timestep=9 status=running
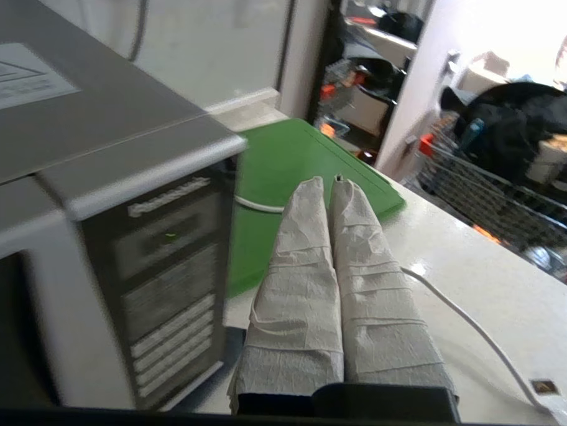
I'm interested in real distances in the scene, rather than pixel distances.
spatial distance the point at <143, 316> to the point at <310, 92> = 838 mm
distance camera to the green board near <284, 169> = 672 mm
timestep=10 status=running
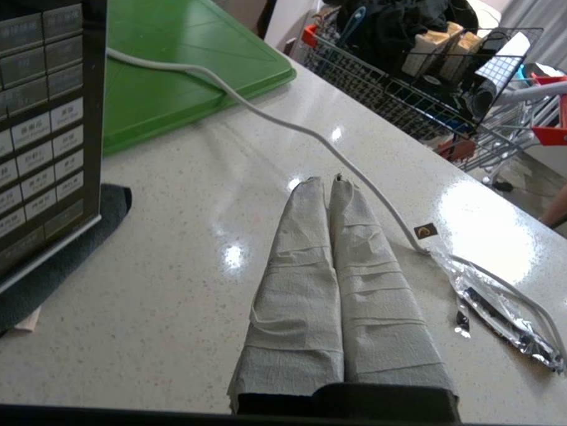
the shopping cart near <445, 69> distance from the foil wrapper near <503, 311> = 795 mm
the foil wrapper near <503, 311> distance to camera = 475 mm
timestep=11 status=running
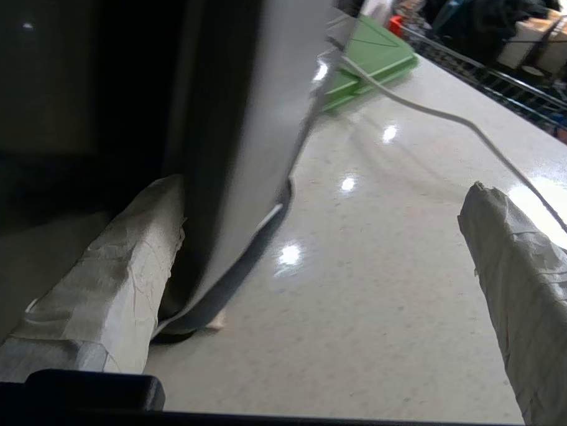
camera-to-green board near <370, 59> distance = 528 mm
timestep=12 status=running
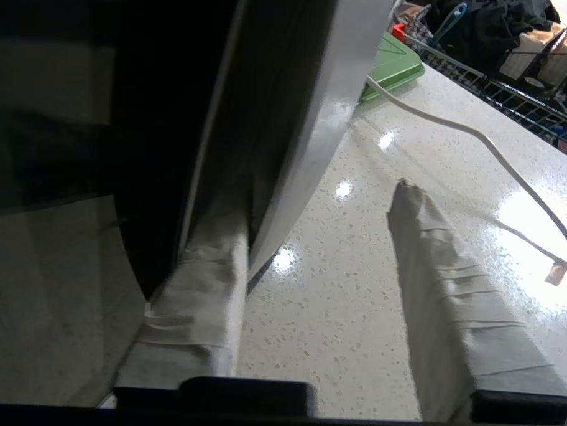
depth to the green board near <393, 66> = 530 mm
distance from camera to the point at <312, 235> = 330 mm
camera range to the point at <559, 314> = 364 mm
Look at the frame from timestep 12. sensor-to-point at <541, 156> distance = 555 mm
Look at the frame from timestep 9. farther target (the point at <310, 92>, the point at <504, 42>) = the point at <504, 42>
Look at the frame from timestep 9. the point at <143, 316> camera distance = 242 mm
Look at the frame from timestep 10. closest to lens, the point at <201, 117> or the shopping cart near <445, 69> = the point at <201, 117>
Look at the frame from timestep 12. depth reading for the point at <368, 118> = 472 mm
